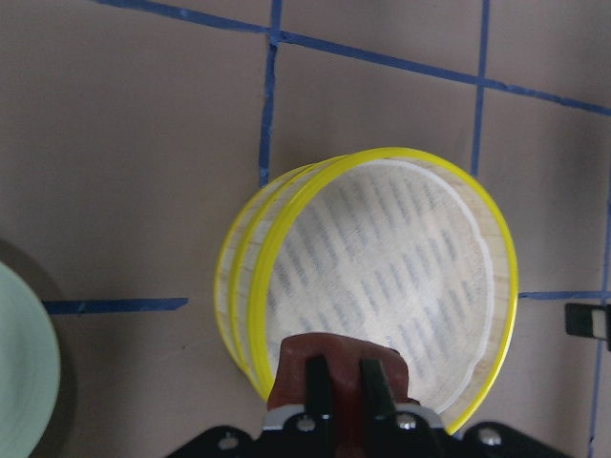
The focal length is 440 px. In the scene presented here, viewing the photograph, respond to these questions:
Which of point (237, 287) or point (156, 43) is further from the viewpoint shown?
point (156, 43)

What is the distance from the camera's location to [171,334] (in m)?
0.366

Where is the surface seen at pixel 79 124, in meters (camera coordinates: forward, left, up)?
(0.336, 0.173, 0.081)

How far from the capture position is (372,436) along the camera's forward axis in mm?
122

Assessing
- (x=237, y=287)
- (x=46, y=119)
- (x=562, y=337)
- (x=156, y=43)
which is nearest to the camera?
(x=237, y=287)

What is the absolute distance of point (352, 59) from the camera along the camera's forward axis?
427 mm

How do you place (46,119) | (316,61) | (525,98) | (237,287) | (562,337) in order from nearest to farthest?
(237,287)
(46,119)
(316,61)
(525,98)
(562,337)

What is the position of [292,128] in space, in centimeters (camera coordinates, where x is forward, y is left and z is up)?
(40.4, 1.4, 9.4)

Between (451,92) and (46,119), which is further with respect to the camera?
(451,92)

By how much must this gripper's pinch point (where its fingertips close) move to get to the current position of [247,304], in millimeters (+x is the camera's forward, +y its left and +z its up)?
(116, 50, 11)

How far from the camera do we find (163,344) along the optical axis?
1.193 ft

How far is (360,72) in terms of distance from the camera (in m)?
0.431

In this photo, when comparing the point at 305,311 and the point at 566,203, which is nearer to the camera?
the point at 305,311

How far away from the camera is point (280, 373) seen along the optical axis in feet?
0.501

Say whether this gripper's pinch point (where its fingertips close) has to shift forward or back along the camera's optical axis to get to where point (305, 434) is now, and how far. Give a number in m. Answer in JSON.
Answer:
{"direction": "back", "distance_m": 0.050}

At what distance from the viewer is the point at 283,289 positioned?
12.07 inches

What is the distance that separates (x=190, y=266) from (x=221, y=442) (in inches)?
10.95

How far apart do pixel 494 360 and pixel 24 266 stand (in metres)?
0.364

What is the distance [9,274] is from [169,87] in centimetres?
18.3

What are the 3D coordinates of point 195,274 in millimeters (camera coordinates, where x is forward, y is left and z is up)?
(372, 95, -37)

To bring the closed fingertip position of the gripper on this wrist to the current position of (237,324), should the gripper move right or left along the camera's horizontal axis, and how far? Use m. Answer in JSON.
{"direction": "left", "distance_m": 0.061}

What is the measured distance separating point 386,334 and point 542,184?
1.061 ft

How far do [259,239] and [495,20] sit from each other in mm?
401

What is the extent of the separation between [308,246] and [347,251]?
1.30 inches

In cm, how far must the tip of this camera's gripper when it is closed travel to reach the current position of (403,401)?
2.3

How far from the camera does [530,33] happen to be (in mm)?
521

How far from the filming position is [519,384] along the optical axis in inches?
20.75
